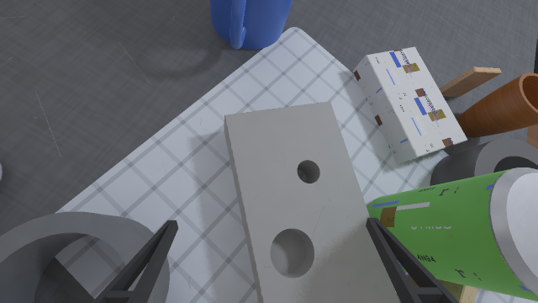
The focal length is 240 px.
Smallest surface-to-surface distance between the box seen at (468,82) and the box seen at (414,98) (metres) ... 0.030
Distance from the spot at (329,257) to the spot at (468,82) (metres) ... 0.258
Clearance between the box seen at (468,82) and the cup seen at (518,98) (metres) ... 0.015
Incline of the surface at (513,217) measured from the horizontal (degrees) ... 0
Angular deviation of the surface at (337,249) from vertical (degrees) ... 90
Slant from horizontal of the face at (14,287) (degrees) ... 90
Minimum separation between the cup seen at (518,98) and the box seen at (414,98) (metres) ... 0.034
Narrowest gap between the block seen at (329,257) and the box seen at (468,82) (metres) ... 0.165
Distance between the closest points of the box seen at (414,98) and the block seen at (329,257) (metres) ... 0.066
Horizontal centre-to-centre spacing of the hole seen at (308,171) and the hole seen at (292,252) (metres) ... 0.063
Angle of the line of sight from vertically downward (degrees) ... 21
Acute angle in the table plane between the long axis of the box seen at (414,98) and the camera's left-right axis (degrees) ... 71
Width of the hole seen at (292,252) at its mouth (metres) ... 0.034
